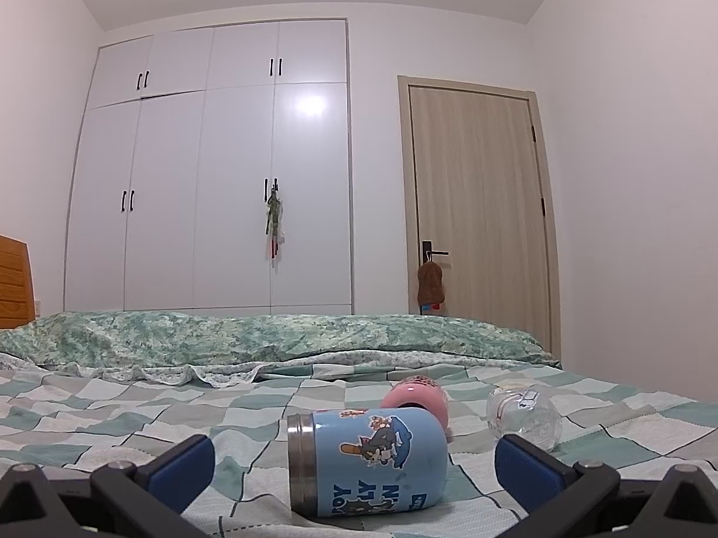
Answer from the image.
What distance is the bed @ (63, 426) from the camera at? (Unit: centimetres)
~53.8 centimetres.
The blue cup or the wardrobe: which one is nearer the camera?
The blue cup.
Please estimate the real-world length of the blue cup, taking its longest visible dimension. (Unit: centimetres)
~11.4 centimetres.
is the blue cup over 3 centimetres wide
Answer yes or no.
Yes.
